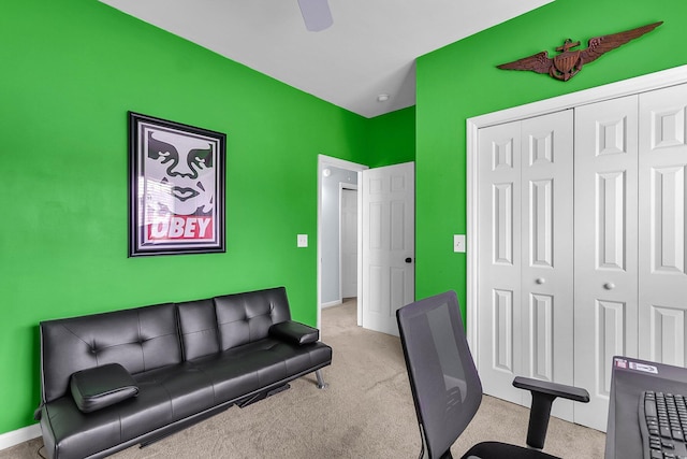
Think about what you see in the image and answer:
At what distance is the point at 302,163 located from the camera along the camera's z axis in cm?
351

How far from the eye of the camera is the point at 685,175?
1750 mm

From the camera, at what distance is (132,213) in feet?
7.45

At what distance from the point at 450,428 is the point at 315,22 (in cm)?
192

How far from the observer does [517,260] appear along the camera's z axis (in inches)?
91.9

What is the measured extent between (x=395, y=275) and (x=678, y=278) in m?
2.55

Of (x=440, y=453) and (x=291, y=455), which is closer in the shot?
(x=440, y=453)

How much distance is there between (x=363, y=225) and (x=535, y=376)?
259 cm

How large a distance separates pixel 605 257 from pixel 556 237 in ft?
0.94

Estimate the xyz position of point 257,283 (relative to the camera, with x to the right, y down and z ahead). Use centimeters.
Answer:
(-83, 52, 310)

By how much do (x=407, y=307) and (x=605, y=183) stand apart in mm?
1811

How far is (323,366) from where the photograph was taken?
251cm

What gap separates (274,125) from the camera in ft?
10.7

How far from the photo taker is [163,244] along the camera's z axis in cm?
243

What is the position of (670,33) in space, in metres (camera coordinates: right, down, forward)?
(1.82, -1.09, 1.79)

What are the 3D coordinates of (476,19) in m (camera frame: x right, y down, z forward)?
(0.97, -1.53, 2.35)

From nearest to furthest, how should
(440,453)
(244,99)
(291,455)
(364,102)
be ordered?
(440,453) < (291,455) < (244,99) < (364,102)

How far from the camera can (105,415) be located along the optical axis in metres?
1.55

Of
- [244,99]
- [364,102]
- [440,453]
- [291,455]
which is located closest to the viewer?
[440,453]

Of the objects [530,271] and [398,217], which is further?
[398,217]

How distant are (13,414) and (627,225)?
378 cm

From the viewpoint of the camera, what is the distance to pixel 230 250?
113 inches

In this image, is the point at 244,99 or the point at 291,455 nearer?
the point at 291,455
